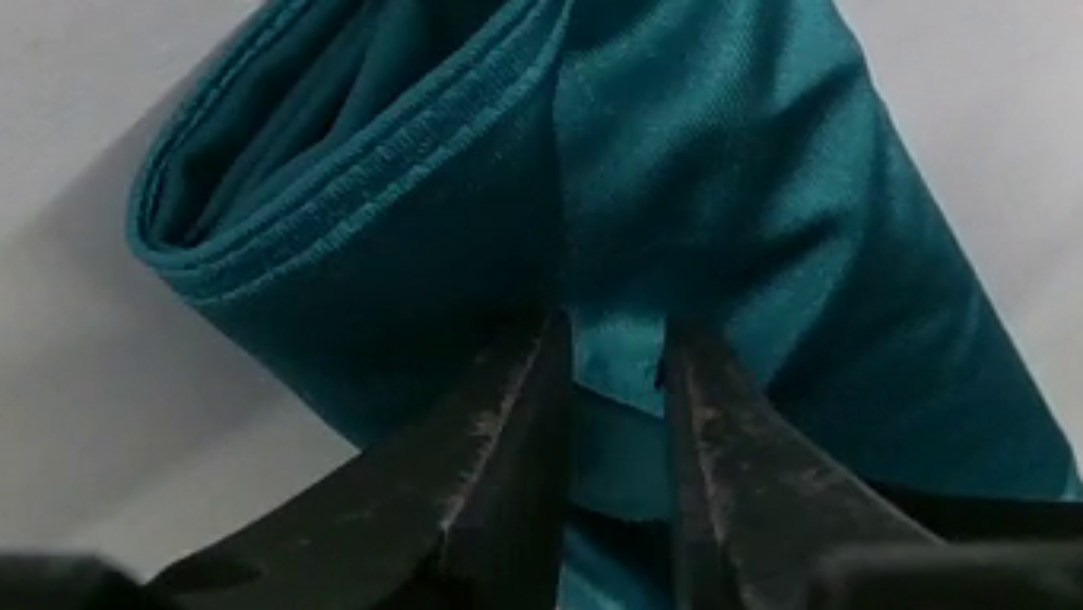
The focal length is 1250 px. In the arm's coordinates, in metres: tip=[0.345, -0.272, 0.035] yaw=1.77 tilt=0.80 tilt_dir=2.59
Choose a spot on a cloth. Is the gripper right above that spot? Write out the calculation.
Cloth: pixel (566, 81)
Where the gripper would land: (566, 300)
Gap right in the image ≈ 0.000 m
Gap up in the image ≈ 0.029 m
Image right, in the arm's axes = (cos(yaw), sin(yaw)) = (cos(1.77), sin(1.77)) = (-0.198, 0.980)
Image up, in the arm's axes = (-sin(yaw), cos(yaw)) = (-0.980, -0.198)
Move = gap right · image right + gap up · image up = 0.000 · (-0.198, 0.980) + 0.029 · (-0.980, -0.198) = (-0.028, -0.006) m
Goal = tip + move = (0.345, -0.272) + (-0.028, -0.006) = (0.317, -0.278) m
Distance to move = √((-0.028)² + (-0.006)²) = 0.029 m
Lined up (within 0.02 m)? 0.029 ≥ 0.02, so no
